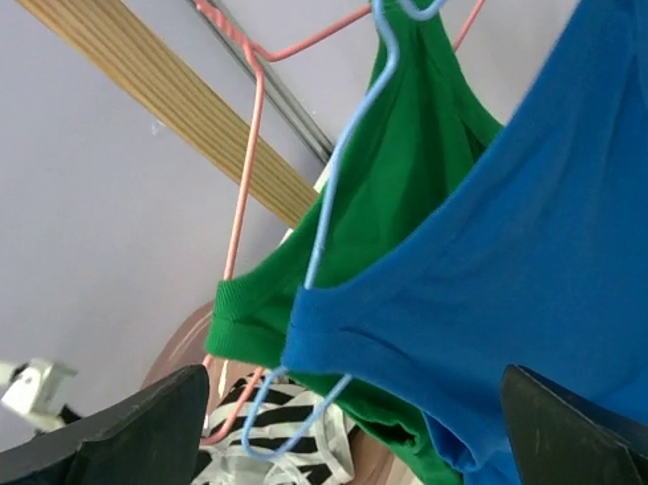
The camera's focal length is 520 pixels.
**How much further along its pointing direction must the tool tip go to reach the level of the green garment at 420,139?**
240mm

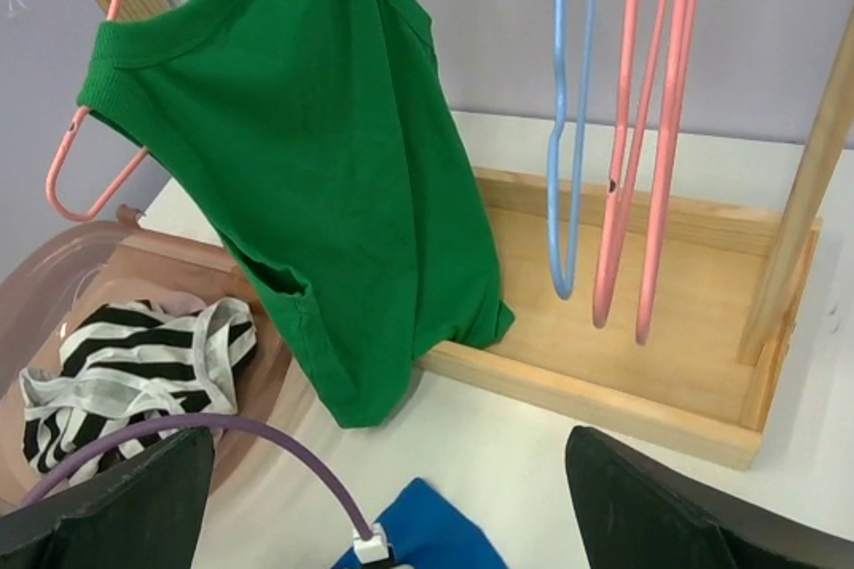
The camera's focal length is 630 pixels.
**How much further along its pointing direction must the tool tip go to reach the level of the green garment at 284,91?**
330mm

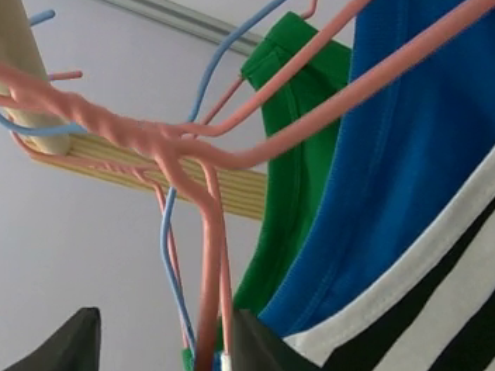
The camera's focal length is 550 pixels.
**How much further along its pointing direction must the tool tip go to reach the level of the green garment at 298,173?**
189mm

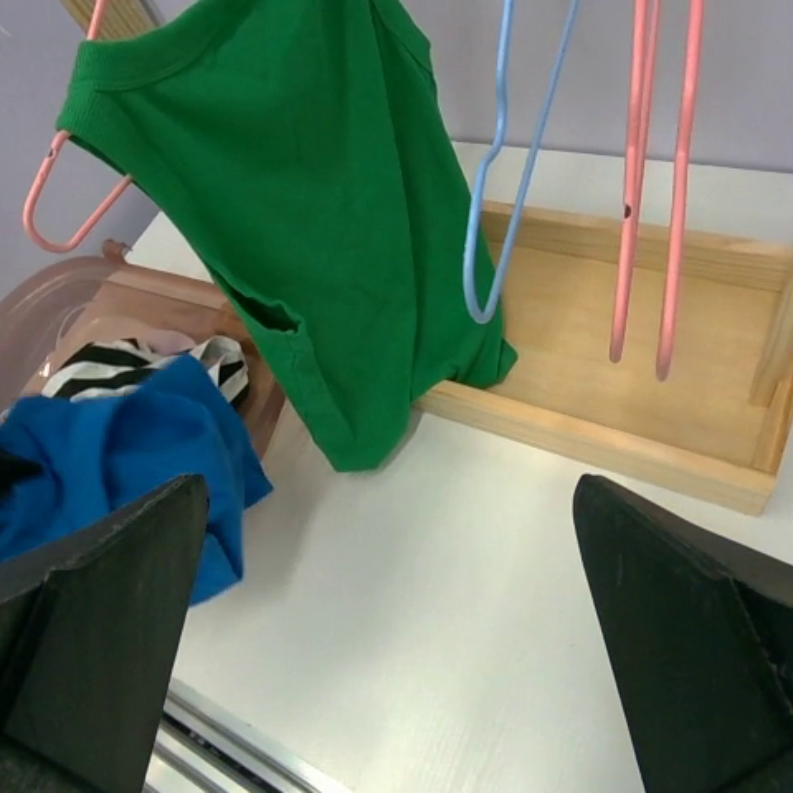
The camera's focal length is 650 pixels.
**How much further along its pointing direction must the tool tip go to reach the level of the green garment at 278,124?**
330mm

